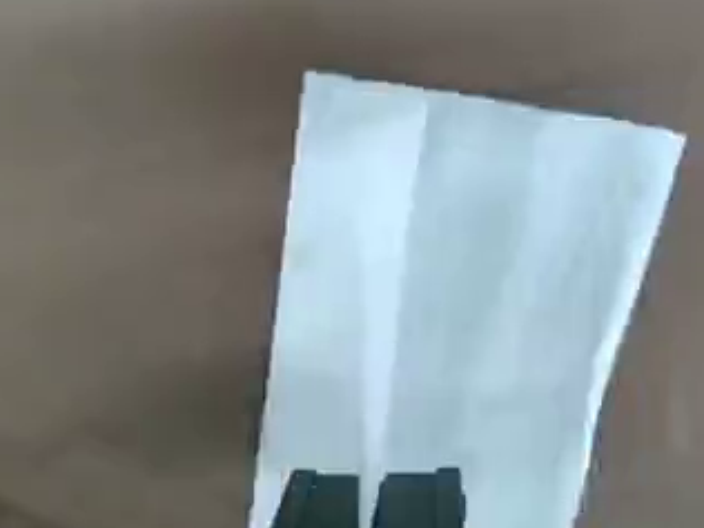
As the crow flies, pixel x=132, y=422 to the white tissue at pixel x=455, y=304 is 8.7 centimeters.
Depth comparison of pixel x=23, y=36 and pixel x=132, y=422: the farther is pixel x=132, y=422.
The estimated depth of pixel x=355, y=186 from the camera is 20.2 centimeters.
The white tissue at pixel x=455, y=304 sits 21.6 centimeters from the camera.
The image puts pixel x=83, y=76 at a depth of 18.9 centimeters.
The camera is separated from pixel x=484, y=402 by 22.7 centimeters.
Pixel x=546, y=85 appears at a camera distance of 18.7 centimeters.
In camera coordinates, pixel x=335, y=270 has a depth of 21.1 centimeters.
